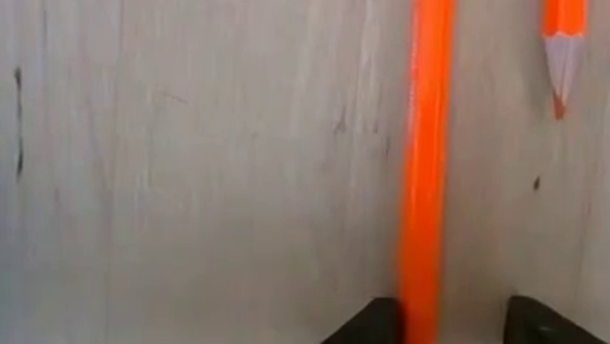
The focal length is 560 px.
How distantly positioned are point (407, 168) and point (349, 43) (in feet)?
0.08

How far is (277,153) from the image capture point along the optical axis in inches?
3.98

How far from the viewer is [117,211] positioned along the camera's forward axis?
0.352 ft

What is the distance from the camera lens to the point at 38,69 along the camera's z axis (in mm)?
109

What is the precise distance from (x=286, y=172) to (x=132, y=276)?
35mm

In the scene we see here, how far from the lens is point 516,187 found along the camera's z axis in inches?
3.65

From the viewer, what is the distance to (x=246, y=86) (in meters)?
0.10

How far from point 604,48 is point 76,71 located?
3.64 inches

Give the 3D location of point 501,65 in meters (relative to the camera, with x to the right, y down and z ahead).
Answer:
(0.034, -0.018, 0.093)

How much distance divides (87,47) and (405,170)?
0.197 feet

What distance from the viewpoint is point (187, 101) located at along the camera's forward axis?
104mm

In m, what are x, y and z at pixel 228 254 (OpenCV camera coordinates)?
(-0.014, 0.015, 0.103)

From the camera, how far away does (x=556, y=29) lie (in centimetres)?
9.0

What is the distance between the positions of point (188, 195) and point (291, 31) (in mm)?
34

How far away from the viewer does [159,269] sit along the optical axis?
10.6 cm

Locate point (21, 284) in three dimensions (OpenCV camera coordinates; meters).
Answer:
(-0.052, 0.021, 0.111)

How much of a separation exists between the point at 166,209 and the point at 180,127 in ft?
0.05

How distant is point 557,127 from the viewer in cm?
9.1
